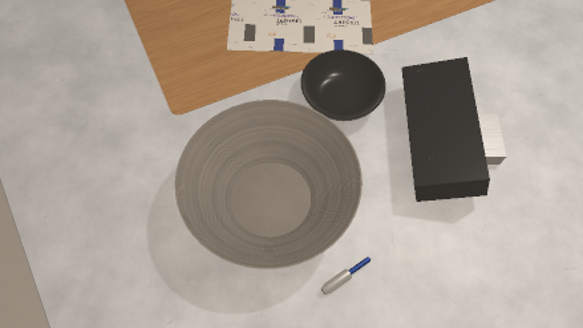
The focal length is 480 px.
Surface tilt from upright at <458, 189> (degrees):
1 deg
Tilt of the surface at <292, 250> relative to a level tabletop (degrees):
49 deg
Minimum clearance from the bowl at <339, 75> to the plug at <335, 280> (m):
0.171 metres
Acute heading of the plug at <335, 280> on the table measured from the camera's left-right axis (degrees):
34 deg
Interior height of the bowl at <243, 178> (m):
0.059 metres
